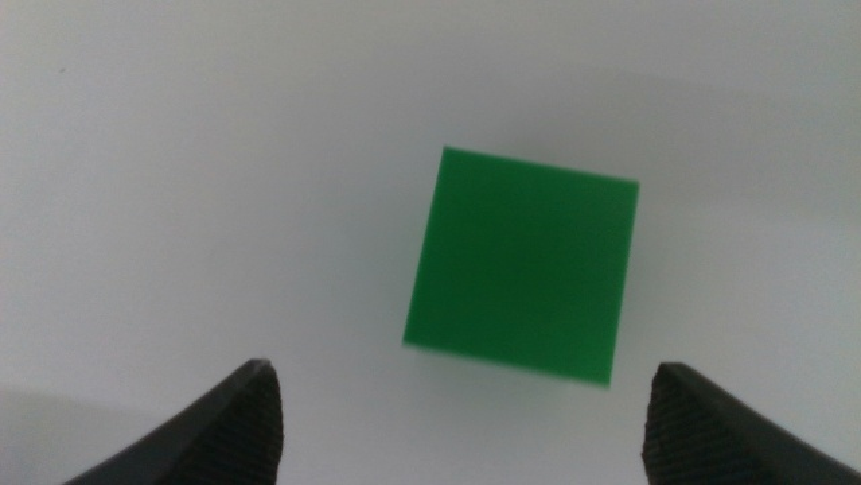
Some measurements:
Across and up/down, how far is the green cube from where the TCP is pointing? 1.6 centimetres right, 0.3 centimetres up
